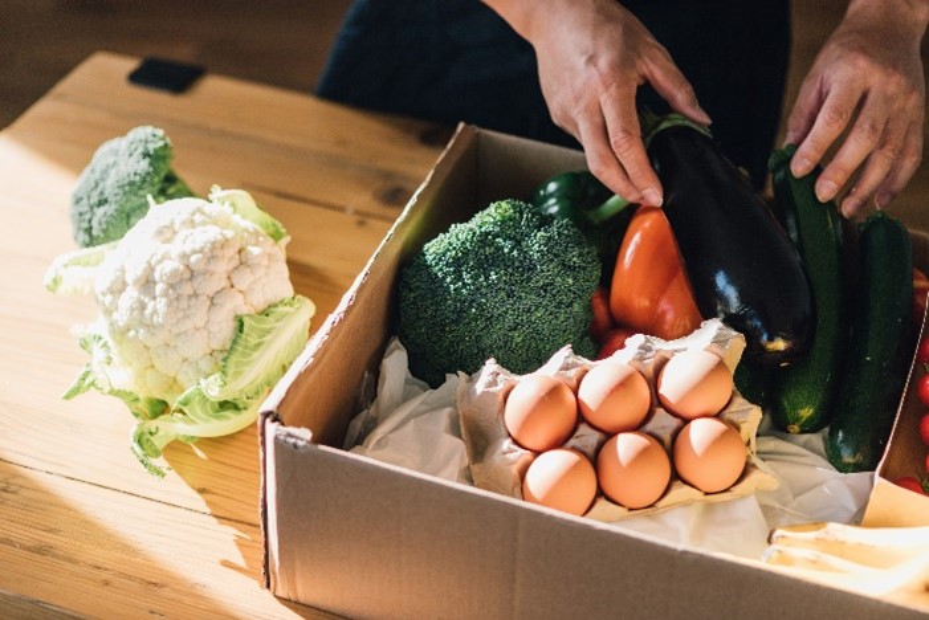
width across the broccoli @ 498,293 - 0.128 m
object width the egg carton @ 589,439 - 0.090 m
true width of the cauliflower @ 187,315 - 0.168 m
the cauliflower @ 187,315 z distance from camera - 0.911 m
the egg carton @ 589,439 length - 0.169 m
